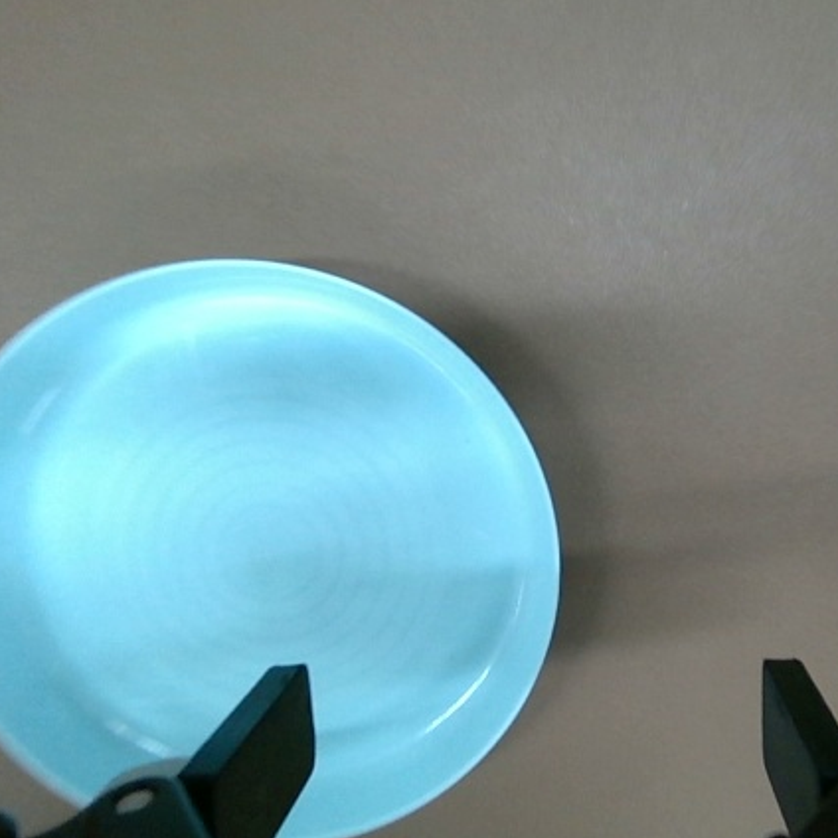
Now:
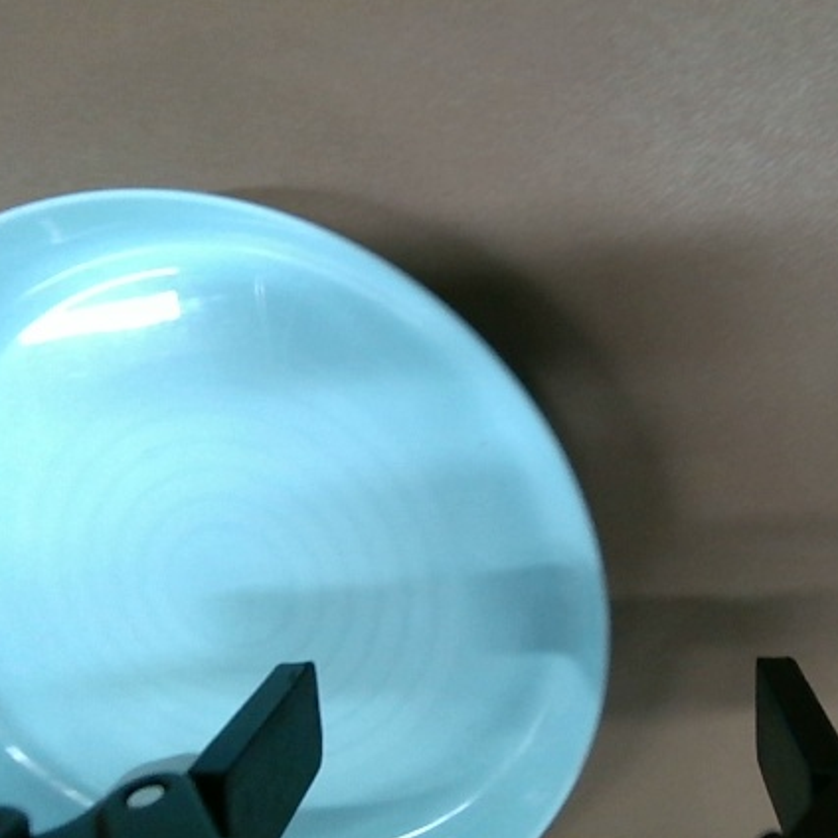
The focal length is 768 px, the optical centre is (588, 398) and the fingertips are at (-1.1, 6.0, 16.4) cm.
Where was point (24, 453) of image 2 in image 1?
[108, 453]
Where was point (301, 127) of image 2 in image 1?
[345, 218]
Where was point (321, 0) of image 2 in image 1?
[362, 133]
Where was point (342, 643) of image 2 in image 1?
[355, 597]
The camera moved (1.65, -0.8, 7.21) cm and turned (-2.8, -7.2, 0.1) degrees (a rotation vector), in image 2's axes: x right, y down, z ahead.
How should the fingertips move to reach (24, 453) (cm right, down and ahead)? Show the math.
Match in image 1: (108, 453)
Lens distortion: small
With the camera's turn undone = (108, 453) rotated by (2.8, 7.2, -0.1) degrees = (234, 414)
Parallax in x = 234 − 24 = 210 px
Pixels from centre = 234 − 588 = -354 px
Depth = (focal length × move right − pixels from centre × move ahead) ÷ parallax = (768 × 1.65 − (-354) × 7.21) ÷ 210 = (1267.2 − (-2552.34)) ÷ 210 = 3819.54 ÷ 210 = 18.2 cm
Right of the camera = (x − centre x) × depth ÷ focal length = (24 − 588) × 18.2 ÷ 768 = -13.4 cm
Down from the camera = (y − centre y) × depth ÷ focal length = (453 − 398) × 18.2 ÷ 768 = 1.3 cm
Offset = (right, down, depth) − fingertips = (-13.4, 1.3, 18.2) − (-1.1, 6.0, 16.4) = (-12.3, -4.7, 1.8) cm
Would the fingertips close on that exact spot? no
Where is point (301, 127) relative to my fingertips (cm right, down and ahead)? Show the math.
Match in image 1: (345, 218)
Lens distortion: small
With the camera's turn undone = (345, 218) rotated by (2.8, 7.2, -0.1) degrees = (445, 184)
Parallax in x = 445 − 301 = 144 px
Pixels from centre = 445 − 588 = -143 px
Depth = (focal length × move right − pixels from centre × move ahead) ÷ parallax = (768 × 1.65 − (-143) × 7.21) ÷ 144 = (1267.2 − (-1031.03)) ÷ 144 = 2298.23 ÷ 144 = 16.0 cm
Right of the camera = (x − centre x) × depth ÷ focal length = (301 − 588) × 16.0 ÷ 768 = -6.0 cm
Down from the camera = (y − centre y) × depth ÷ focal length = (127 − 398) × 16.0 ÷ 768 = -5.6 cm
Offset = (right, down, depth) − fingertips = (-6.0, -5.6, 16.0) − (-1.1, 6.0, 16.4) = (-4.9, -11.6, -0.4) cm
Would the fingertips close on that exact spot? no
